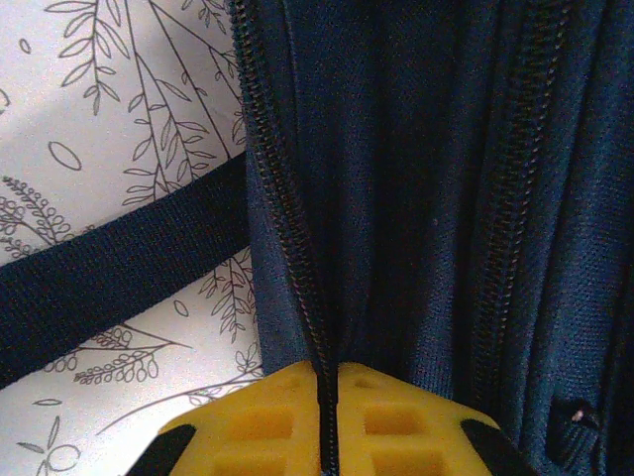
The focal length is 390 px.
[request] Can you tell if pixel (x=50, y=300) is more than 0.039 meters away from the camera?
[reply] Yes
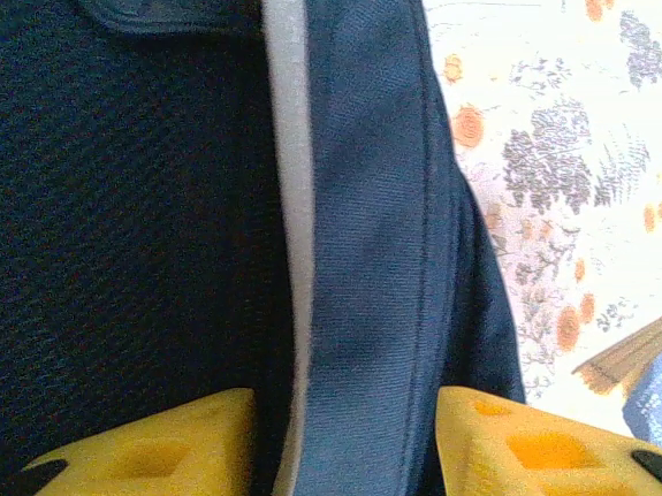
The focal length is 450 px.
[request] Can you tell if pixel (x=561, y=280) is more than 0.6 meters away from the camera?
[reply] No
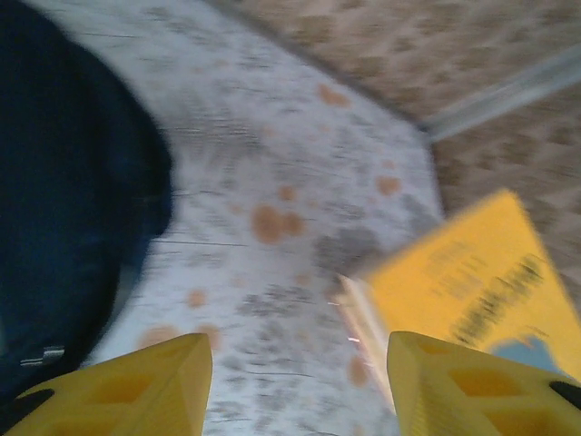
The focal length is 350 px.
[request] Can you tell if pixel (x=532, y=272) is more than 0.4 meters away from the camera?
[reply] No
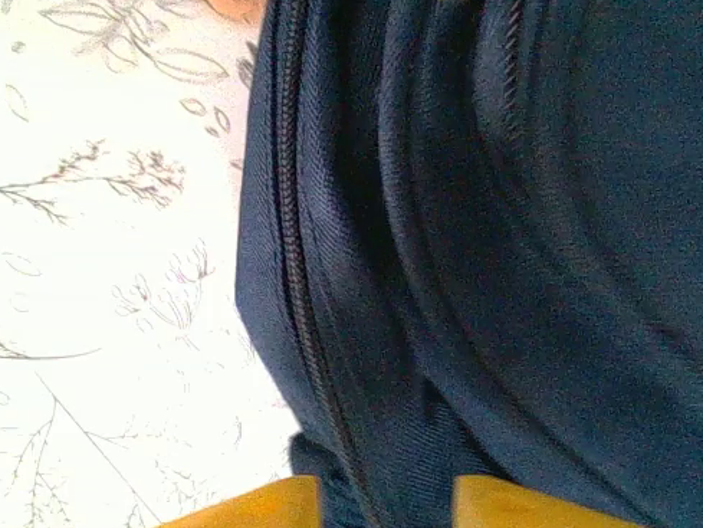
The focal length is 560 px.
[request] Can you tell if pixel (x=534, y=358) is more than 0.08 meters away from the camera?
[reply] Yes
